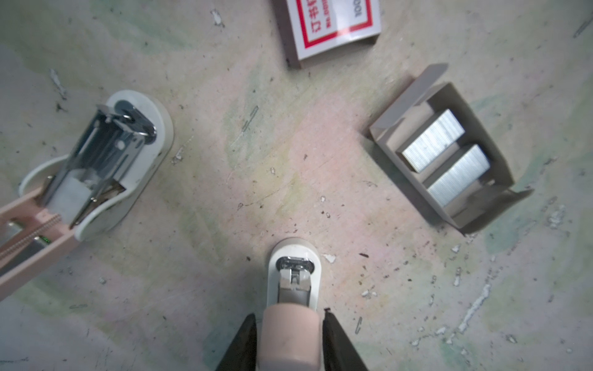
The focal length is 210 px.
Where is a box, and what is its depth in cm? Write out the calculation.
Position in the image: (485, 200)
Opposite edges: (403, 92), (494, 219)
Size in pixels = √((494 - 403)² + (219 - 92)²) = 156 px
True size ≈ 6.4 cm
Depth = focal length · true size / size in pixels = 210 · 6.4 / 156 = 8.6 cm
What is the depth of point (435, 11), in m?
0.080
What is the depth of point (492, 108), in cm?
8.9
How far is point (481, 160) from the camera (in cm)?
9.0
